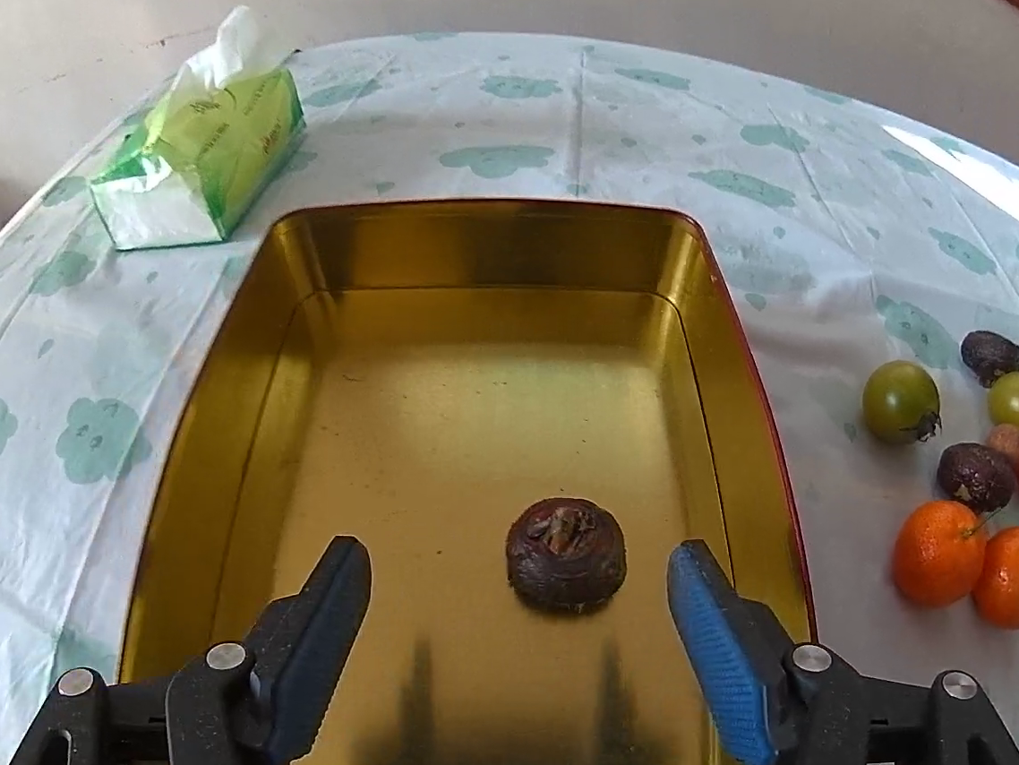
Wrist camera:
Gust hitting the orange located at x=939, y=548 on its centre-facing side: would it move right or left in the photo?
right
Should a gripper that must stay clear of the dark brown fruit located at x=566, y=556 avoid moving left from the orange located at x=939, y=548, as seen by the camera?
yes
